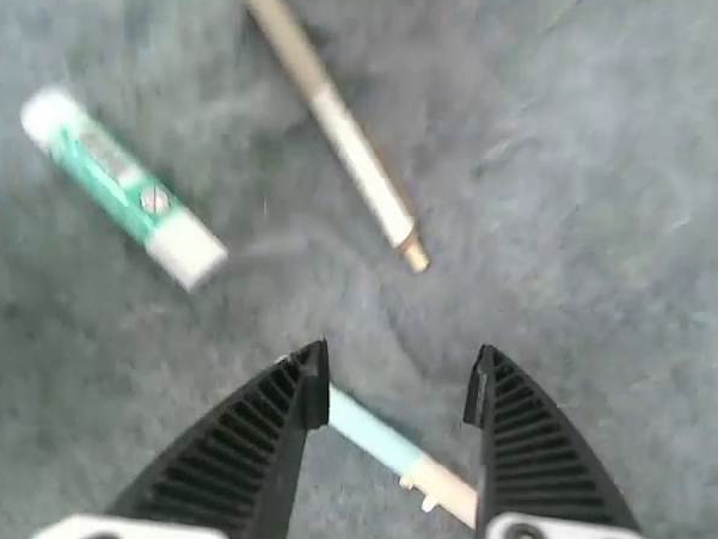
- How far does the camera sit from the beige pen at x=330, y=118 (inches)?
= 8.1
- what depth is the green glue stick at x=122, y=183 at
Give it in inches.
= 7.5
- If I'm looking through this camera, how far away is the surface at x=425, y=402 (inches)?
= 8.2
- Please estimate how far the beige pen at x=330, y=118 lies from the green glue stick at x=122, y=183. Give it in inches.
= 3.1
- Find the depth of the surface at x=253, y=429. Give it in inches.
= 4.0
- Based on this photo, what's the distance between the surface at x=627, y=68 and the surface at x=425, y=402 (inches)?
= 6.2
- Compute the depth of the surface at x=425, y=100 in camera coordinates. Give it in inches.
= 8.3
